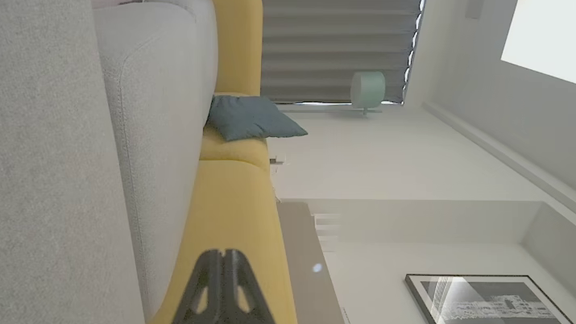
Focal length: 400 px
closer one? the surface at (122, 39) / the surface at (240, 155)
surface at (122, 39)

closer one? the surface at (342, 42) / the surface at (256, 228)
surface at (256, 228)

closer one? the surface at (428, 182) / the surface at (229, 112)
surface at (229, 112)

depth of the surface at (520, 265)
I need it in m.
2.25

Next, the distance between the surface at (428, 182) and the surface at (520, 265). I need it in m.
0.65

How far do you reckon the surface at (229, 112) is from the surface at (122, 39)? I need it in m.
1.41

